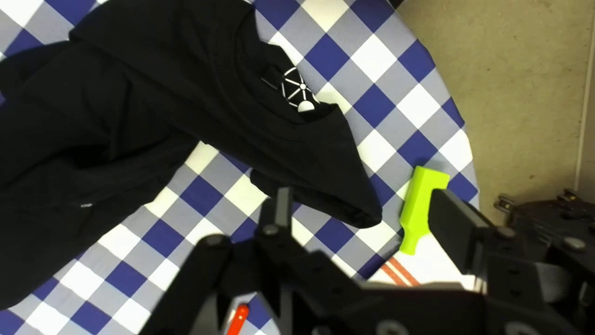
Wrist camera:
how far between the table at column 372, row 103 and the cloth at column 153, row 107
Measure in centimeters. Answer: 27.5
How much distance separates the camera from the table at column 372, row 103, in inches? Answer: 18.0
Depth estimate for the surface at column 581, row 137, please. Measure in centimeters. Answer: 128.0
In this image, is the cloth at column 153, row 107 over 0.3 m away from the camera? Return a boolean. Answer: true
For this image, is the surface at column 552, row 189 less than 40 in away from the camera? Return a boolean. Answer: false
